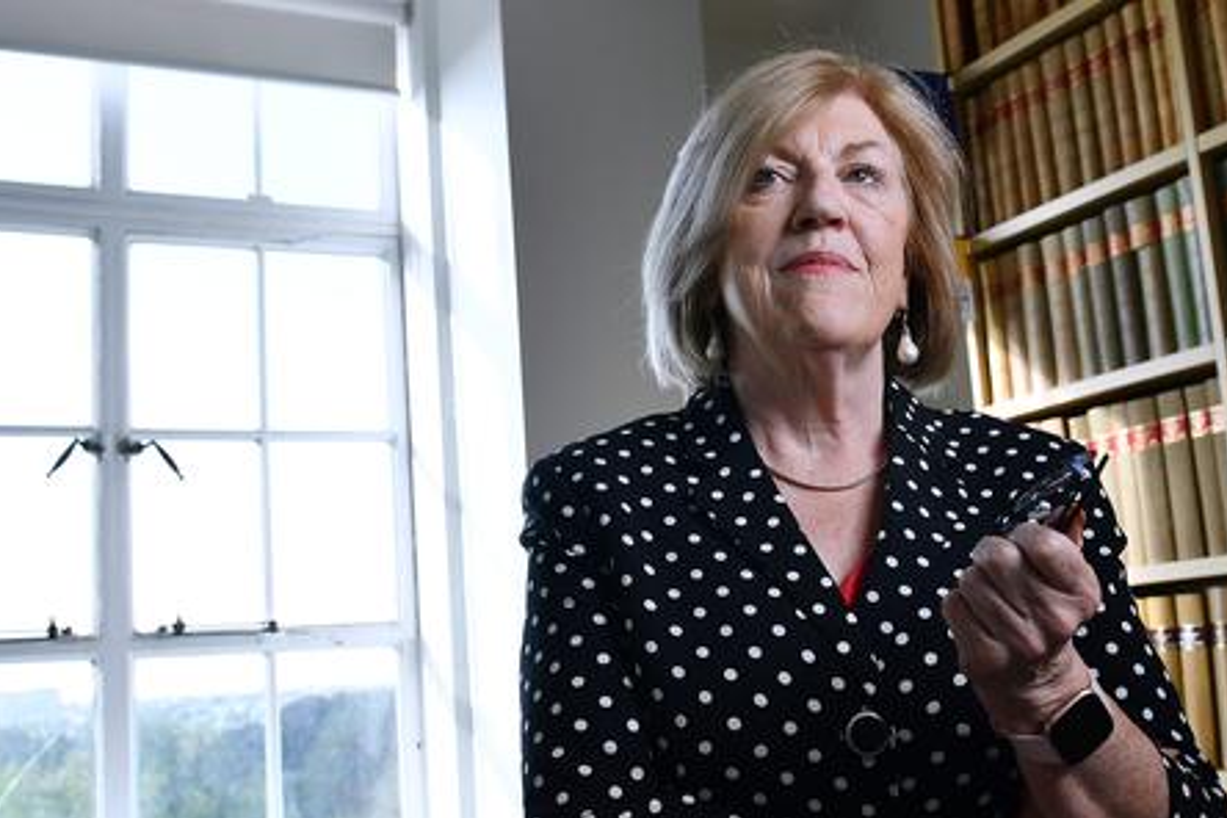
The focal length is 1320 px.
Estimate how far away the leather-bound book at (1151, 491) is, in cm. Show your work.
Edges: (1142, 398), (1160, 561)
Real size ≈ 26.2 cm
Size in the image = √((1160 - 1142)² + (561 - 398)²) = 164 px
Depth = focal length × real size / size in the image = 1320 × 26.2 / 164 = 210.9 cm
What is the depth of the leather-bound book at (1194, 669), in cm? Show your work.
Edges: (1192, 592), (1207, 757)
Real size ≈ 25.5 cm
Size in the image = √((1207 - 1192)² + (757 - 592)²) = 166 px
Depth = focal length × real size / size in the image = 1320 × 25.5 / 166 = 202.8 cm
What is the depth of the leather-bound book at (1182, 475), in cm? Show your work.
Edges: (1172, 390), (1192, 559)
Real size ≈ 26.4 cm
Size in the image = √((1192 - 1172)² + (559 - 390)²) = 170 px
Depth = focal length × real size / size in the image = 1320 × 26.4 / 170 = 205.0 cm
